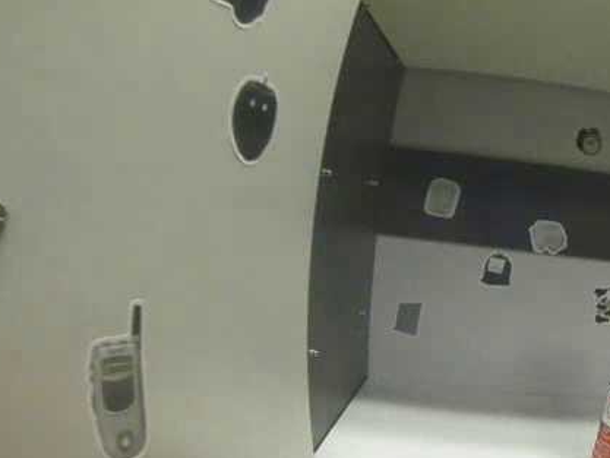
1. Say which is nearer to the lens: point column 565, row 394 or point column 193, row 306.
point column 193, row 306
2. Measure how far point column 429, row 92 and point column 193, row 306 are from each other.
Around 461 millimeters, point to point.
3. Which of point column 318, row 85 or point column 338, row 359 is the shorter distance from the camera?
point column 318, row 85
